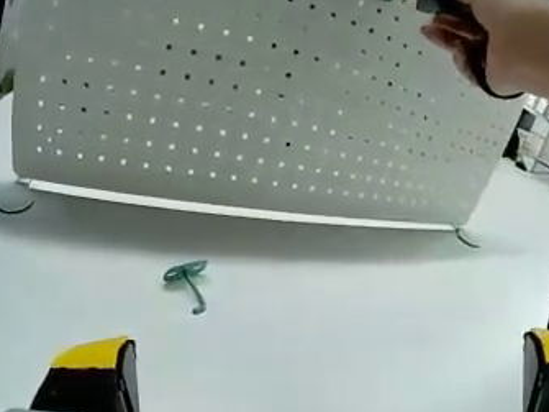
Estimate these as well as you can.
Question: does the tabletop at pixel (341, 330) exceed 500mm in distance from the camera
Answer: No

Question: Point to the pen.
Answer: Not in this picture

